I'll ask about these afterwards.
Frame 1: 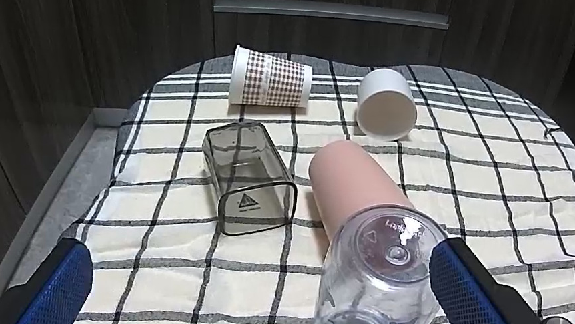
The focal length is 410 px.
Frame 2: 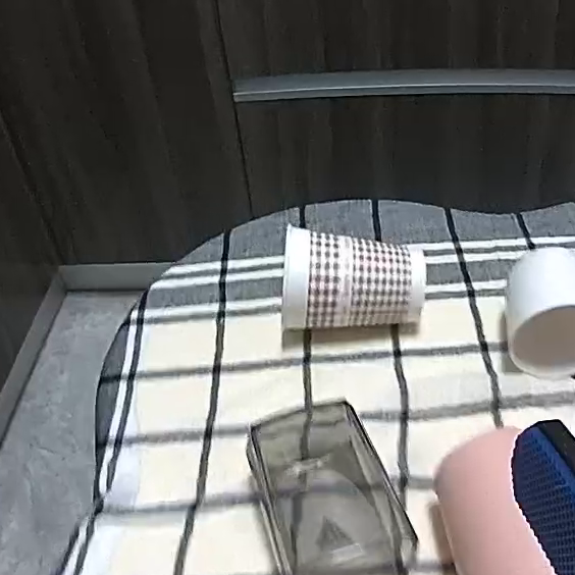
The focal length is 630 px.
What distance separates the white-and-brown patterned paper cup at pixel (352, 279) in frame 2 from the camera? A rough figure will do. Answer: 400 mm.
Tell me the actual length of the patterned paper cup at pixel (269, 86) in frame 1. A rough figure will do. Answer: 94 mm.
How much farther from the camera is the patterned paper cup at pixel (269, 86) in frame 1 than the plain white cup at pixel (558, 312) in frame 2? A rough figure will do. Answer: 133 mm.
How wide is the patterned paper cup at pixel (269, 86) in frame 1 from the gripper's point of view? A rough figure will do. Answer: 62 mm.
